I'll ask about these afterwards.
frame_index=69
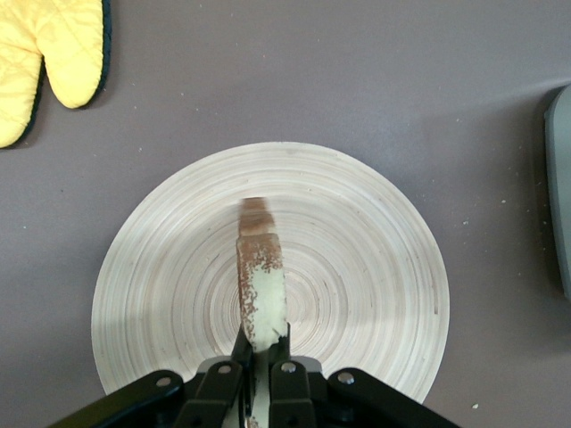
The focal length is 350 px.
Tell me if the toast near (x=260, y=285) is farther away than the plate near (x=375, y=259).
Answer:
No
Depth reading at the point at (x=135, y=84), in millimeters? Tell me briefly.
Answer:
Estimated at 305 millimeters.
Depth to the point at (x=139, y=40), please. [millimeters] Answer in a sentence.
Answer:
That's 304 millimeters.
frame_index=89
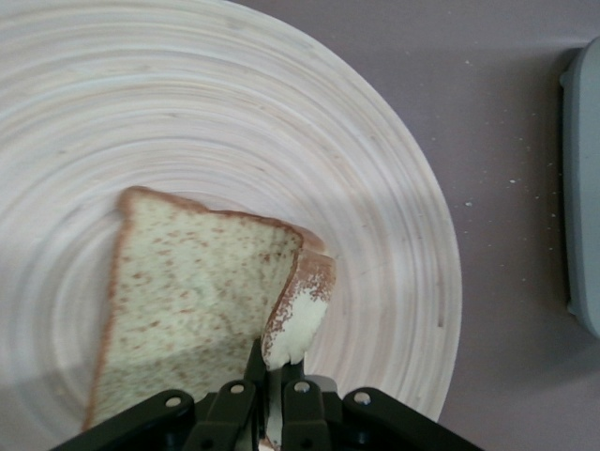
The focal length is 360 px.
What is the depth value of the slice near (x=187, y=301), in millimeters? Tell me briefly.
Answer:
Somewhere near 167 millimeters.
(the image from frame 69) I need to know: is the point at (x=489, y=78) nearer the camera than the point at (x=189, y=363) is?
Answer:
No
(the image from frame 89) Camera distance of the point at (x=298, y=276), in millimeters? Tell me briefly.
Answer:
Roughly 137 millimeters.
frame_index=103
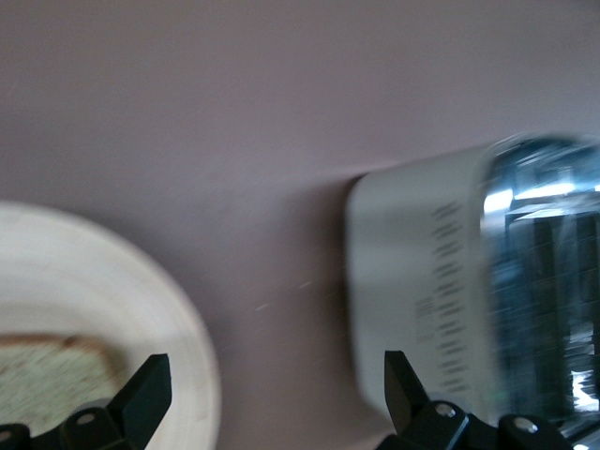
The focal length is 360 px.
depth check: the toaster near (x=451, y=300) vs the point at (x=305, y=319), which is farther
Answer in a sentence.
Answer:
The point at (x=305, y=319) is further.
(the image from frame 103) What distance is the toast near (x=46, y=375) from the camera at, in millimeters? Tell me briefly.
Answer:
Estimated at 253 millimeters.
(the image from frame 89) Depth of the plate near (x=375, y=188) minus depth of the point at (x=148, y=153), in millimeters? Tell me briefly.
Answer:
Around 33 millimeters deeper.
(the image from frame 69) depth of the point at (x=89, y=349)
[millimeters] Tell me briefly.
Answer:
Close to 310 millimeters.
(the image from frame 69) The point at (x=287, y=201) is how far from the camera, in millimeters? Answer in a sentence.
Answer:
It's about 301 millimeters away.
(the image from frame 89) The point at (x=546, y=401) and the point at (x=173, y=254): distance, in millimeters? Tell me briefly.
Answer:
Somewhere around 326 millimeters.
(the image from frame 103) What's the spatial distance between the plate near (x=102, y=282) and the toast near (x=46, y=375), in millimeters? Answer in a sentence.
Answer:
They're about 77 millimeters apart.
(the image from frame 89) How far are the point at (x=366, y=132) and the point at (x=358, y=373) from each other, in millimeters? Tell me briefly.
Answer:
About 138 millimeters, straight-line.
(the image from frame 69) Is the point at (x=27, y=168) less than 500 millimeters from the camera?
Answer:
Yes
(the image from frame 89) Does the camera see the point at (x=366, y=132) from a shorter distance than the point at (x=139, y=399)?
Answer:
No
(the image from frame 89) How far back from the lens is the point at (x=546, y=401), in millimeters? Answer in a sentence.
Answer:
That's 302 millimeters.
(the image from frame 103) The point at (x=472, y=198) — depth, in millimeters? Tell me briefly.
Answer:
About 223 millimeters.
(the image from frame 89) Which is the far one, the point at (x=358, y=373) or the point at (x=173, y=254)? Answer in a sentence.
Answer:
I'd go with the point at (x=358, y=373).
